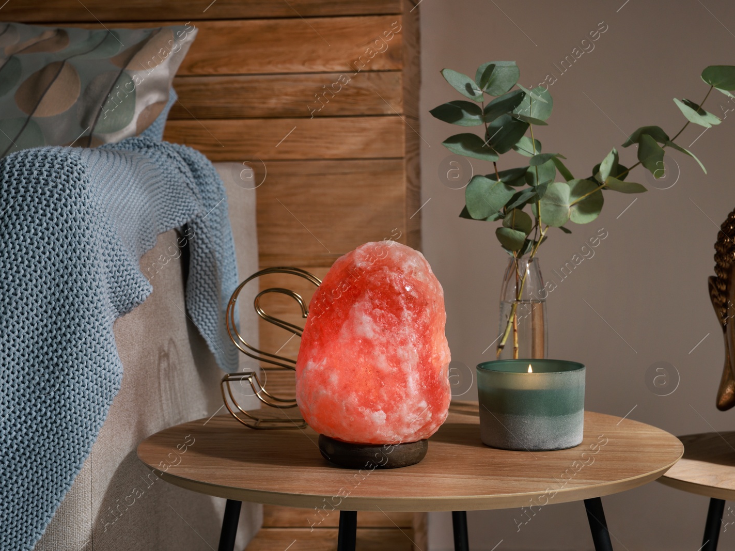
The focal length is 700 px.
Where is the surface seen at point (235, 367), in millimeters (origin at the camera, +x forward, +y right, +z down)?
(1165, -222, 156)

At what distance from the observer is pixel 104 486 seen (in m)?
0.82

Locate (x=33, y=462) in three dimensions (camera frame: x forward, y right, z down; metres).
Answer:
(0.71, -0.35, 0.19)

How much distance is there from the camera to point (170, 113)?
1430mm

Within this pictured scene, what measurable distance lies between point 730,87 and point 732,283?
243 mm

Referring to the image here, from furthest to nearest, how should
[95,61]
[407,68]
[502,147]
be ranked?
[407,68], [95,61], [502,147]

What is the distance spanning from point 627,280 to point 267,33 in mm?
872

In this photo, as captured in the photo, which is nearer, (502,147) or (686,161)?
(502,147)

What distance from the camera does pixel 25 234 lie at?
714 mm

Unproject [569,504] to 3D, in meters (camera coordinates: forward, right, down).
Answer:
(1.42, 0.41, 0.47)

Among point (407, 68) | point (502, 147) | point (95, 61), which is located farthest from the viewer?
point (407, 68)

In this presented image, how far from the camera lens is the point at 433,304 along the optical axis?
67cm

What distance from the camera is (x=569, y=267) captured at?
1.43 metres

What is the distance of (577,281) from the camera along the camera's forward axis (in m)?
1.42

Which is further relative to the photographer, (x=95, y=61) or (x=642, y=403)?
(x=642, y=403)

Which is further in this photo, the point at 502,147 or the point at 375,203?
the point at 375,203

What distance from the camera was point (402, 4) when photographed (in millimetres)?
1339

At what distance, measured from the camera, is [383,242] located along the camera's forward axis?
687 millimetres

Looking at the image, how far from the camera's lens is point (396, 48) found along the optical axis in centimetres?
133

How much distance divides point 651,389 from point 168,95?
1075 millimetres

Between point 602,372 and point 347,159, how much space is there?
67 cm

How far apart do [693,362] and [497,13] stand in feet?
2.63

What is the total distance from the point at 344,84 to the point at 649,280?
72cm
